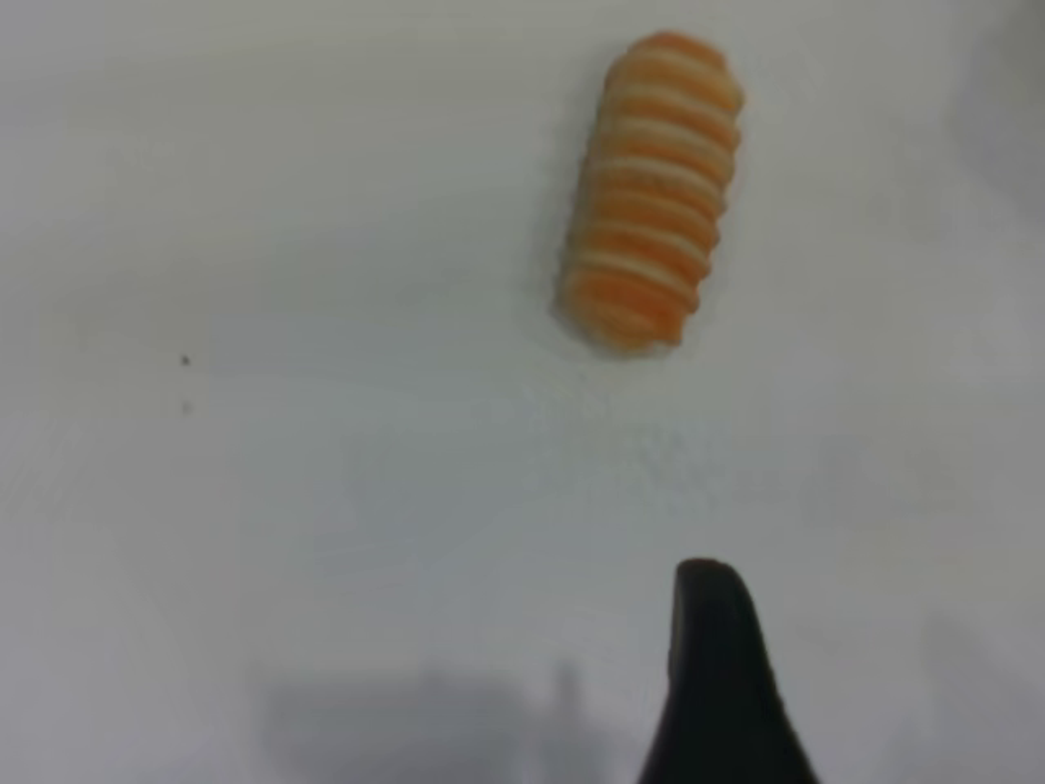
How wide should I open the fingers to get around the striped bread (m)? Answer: 0.054
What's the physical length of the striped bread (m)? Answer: 0.115
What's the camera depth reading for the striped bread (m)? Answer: 0.357
